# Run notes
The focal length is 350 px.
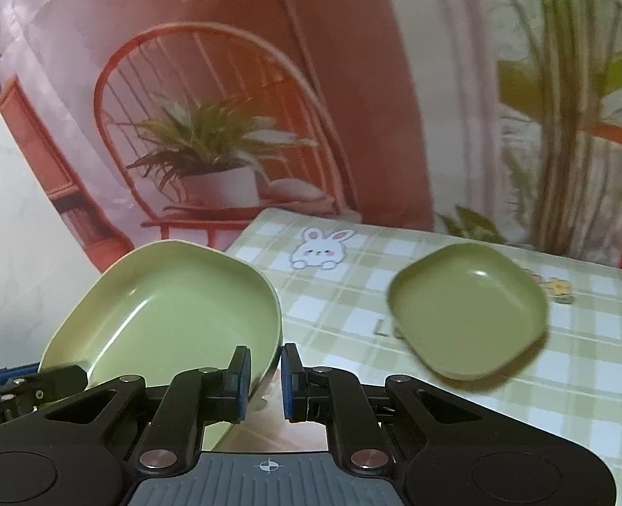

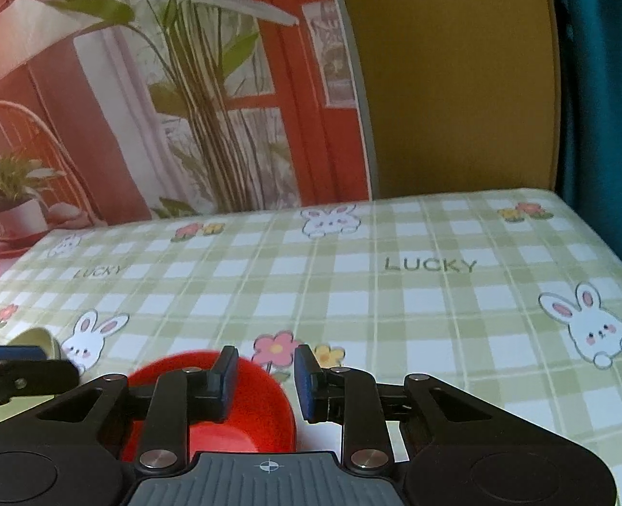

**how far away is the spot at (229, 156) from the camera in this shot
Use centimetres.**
53.5

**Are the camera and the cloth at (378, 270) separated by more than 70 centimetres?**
Nope.

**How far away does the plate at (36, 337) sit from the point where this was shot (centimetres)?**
23.6

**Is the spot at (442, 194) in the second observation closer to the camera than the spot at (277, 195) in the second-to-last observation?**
Yep.

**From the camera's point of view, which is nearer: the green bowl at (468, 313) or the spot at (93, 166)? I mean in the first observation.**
green bowl at (468, 313)

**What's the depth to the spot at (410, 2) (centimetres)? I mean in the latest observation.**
39.0

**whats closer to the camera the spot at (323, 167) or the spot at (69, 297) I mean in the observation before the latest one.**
spot at (323, 167)

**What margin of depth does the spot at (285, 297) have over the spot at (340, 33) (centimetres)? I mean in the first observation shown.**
8.5

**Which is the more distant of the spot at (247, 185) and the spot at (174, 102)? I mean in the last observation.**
spot at (247, 185)

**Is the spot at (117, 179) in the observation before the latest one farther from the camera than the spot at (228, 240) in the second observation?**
Yep.

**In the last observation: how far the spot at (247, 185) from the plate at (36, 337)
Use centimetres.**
39.4

